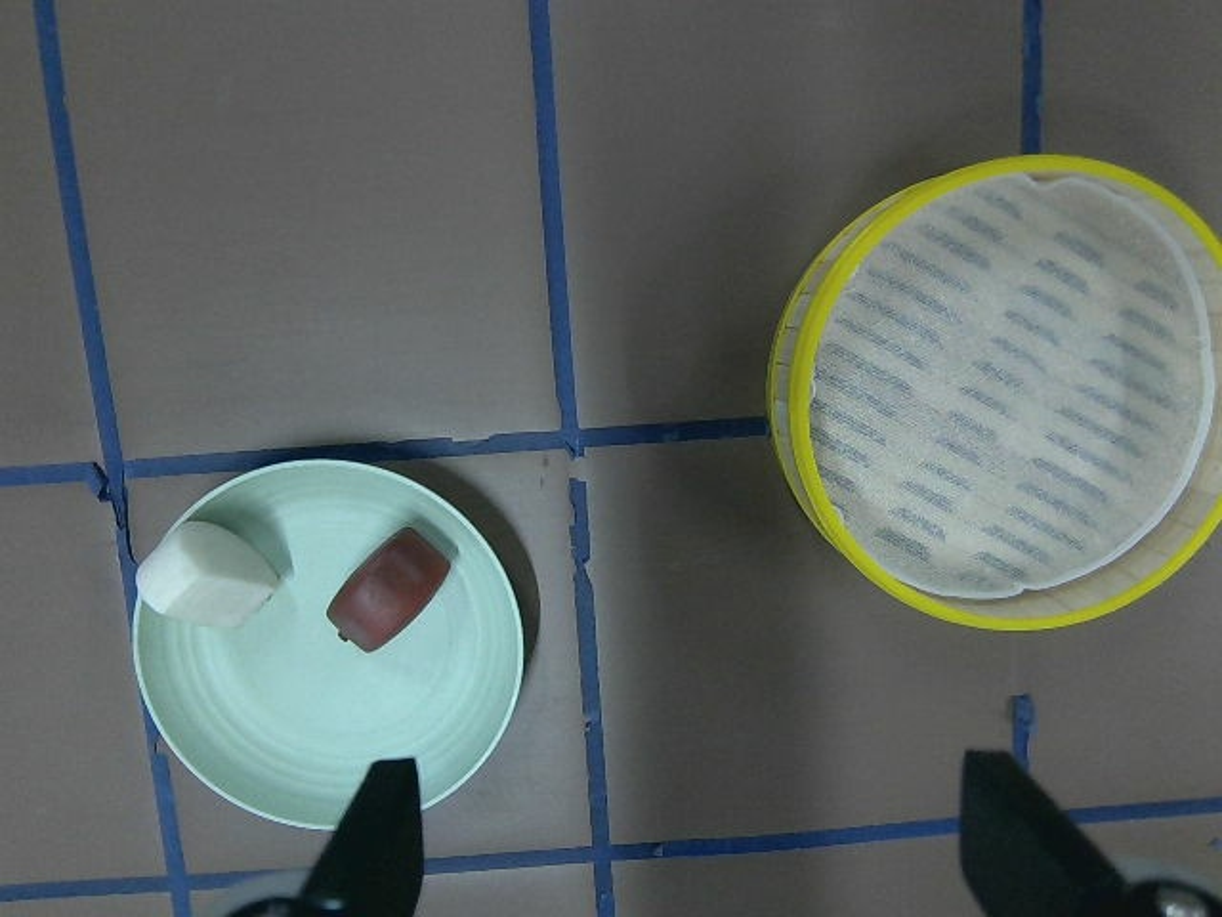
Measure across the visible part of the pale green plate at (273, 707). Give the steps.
Physical size ~ 19.6 cm
Edges: (246, 808), (416, 483)
Size in the image = sqrt((416 - 246)**2 + (808 - 483)**2) = 367 px
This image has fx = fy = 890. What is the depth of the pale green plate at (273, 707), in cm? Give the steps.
Depth = focal length * physical size / size in the image = 890 * 19.6 / 367 = 47.5 cm
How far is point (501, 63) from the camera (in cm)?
44.0
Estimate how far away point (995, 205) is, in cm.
42.5
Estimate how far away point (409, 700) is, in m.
0.483
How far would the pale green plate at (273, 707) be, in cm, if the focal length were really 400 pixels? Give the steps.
Depth = focal length * physical size / size in the image = 400 * 19.6 / 367 = 21.4 cm
